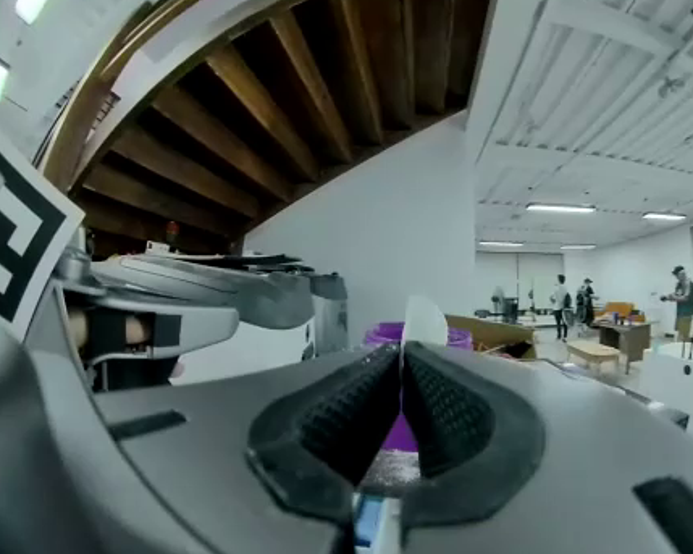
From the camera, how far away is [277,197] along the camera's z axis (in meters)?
1.76

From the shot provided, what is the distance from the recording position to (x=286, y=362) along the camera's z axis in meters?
0.59

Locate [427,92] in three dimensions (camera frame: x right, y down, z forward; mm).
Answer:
(506, -1250, 1294)

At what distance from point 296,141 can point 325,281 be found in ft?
2.81

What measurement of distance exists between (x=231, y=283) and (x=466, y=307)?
60.01 inches

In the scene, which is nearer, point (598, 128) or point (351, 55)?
point (351, 55)

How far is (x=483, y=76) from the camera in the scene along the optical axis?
0.99 meters

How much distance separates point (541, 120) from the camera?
1.42 meters

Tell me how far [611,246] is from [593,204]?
1.38 meters

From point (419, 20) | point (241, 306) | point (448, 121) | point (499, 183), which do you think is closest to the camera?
point (241, 306)

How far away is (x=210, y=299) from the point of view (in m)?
0.51

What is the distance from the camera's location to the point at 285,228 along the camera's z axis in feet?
6.08

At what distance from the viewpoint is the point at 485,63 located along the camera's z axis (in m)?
0.90

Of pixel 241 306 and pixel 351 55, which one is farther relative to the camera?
pixel 351 55

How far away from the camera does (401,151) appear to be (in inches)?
64.03

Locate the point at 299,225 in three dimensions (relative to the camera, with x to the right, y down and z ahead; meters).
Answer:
(-0.357, -0.377, 1.826)

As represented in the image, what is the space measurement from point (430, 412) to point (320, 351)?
3.867 feet

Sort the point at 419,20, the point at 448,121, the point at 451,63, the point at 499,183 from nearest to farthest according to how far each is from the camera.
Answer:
the point at 419,20 < the point at 451,63 < the point at 448,121 < the point at 499,183

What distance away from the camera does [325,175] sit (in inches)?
68.58

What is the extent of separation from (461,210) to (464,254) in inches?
12.76

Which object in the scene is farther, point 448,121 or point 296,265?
point 448,121

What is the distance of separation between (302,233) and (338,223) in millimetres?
280

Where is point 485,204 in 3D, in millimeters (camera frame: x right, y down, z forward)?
(2279, -1158, 3454)
